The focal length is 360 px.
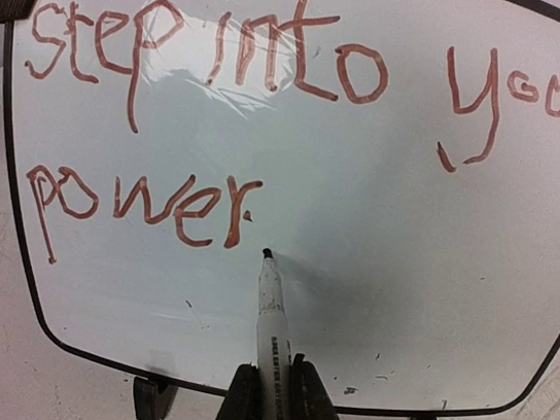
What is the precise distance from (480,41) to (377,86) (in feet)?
0.141

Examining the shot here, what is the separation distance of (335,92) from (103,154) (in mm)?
94

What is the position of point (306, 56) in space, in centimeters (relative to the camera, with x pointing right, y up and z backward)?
(0.9, 5.2, -11.2)

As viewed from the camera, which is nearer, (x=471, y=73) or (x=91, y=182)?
(x=471, y=73)

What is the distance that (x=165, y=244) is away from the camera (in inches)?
5.51

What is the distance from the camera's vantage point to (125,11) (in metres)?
0.112

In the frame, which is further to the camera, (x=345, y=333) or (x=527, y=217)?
(x=345, y=333)

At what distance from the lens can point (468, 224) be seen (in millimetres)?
123

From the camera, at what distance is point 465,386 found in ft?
0.488

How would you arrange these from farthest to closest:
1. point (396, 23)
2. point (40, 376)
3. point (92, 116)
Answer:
point (40, 376)
point (92, 116)
point (396, 23)

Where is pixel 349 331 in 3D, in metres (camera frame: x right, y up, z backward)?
(0.030, -0.052, -0.143)

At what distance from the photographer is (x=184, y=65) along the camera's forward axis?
0.384 ft

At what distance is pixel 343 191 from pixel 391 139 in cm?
2.5

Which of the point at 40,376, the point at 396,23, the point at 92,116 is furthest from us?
the point at 40,376

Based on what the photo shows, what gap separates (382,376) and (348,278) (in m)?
0.058

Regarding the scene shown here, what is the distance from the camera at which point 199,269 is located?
141mm

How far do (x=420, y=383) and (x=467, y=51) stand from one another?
14.7 centimetres

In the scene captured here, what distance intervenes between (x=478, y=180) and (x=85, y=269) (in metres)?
0.174

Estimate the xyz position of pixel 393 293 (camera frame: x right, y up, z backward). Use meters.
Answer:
(0.046, -0.034, -0.135)

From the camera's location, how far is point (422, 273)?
131 mm

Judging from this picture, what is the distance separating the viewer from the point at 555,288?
126 mm

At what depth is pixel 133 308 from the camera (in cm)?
15.3
